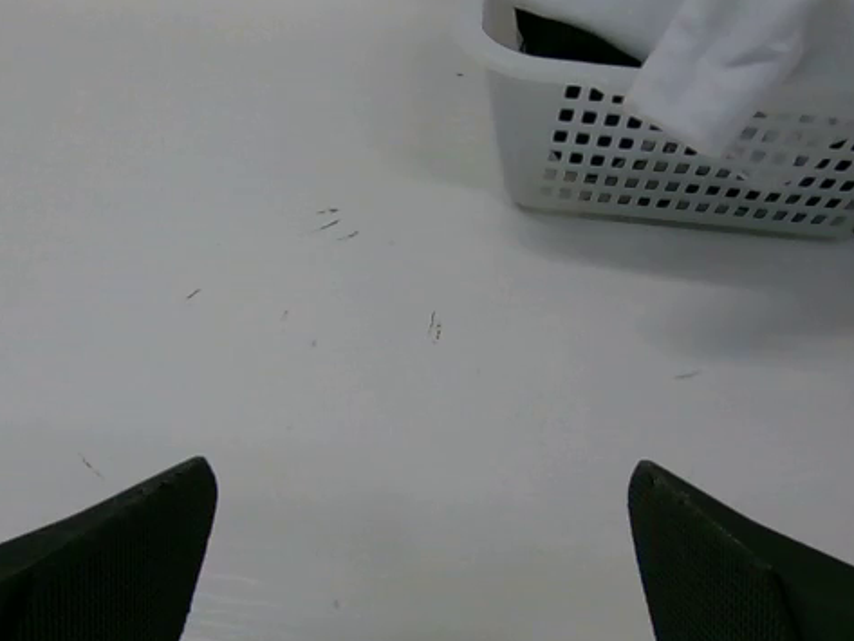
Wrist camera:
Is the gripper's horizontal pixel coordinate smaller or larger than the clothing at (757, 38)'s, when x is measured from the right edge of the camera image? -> larger
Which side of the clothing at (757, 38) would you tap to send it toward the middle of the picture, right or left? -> right
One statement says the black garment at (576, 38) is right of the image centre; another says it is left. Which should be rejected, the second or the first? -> the second
